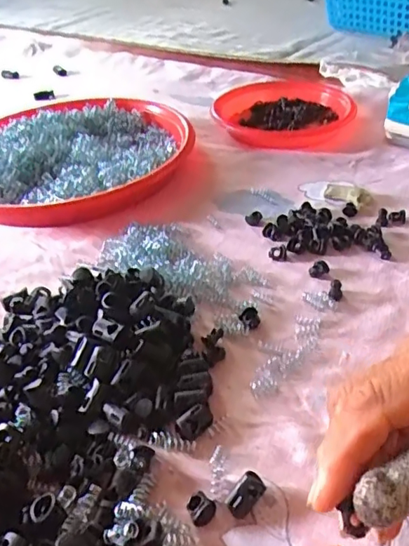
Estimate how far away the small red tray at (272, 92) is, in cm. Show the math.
Opposite edges: (211, 112), (357, 112)
Physical size: about 18.2 cm
Size in the image = 357 - 211 = 146 px
Focal length: about 530 px
Distance from the camera = focal length * physical size / size in the image = 530 * 18.2 / 146 = 66.1 cm
